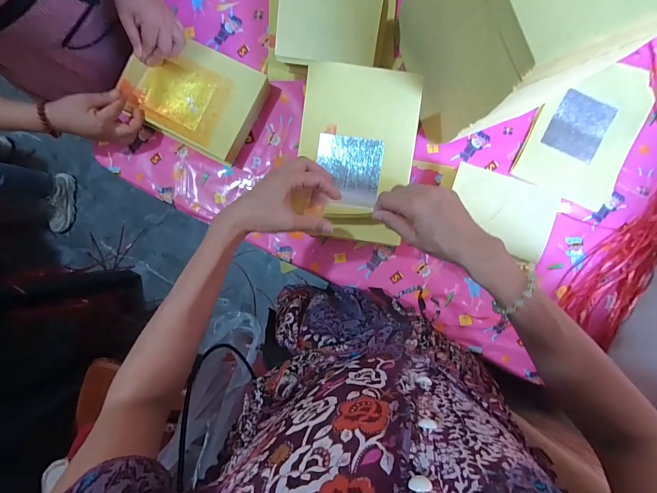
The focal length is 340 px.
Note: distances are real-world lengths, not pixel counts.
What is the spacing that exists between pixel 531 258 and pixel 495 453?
390 millimetres

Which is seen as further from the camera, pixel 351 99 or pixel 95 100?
pixel 95 100

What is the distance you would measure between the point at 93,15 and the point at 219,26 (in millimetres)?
203

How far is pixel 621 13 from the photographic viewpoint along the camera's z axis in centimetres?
29.4

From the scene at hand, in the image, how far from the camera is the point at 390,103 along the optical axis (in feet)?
1.521

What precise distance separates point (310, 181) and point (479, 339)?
42.6 cm

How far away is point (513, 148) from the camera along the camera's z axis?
1.973 ft

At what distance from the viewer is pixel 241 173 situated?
0.634m

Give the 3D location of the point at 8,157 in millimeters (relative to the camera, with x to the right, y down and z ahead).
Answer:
(-1328, -369, 1401)

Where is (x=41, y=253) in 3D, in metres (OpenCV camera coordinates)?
(-1.136, 0.029, 1.337)

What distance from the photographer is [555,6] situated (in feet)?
1.007

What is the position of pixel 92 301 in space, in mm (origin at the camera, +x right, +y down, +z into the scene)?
(-953, 224, 1365)

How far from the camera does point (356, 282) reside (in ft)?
2.041

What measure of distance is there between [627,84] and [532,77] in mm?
403

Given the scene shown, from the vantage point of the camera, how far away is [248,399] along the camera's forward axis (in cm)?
36.4

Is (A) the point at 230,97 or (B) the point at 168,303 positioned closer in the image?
(B) the point at 168,303

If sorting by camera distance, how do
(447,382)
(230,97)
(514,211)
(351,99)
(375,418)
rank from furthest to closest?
(230,97) > (514,211) > (351,99) > (447,382) > (375,418)

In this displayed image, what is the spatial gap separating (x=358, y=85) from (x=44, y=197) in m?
1.432

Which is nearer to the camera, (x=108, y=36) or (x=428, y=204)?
(x=428, y=204)

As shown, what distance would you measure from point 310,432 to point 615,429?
0.289 meters

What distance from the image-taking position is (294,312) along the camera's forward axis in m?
0.508

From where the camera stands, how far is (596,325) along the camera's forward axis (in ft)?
1.909

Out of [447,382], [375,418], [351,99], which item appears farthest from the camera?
[351,99]
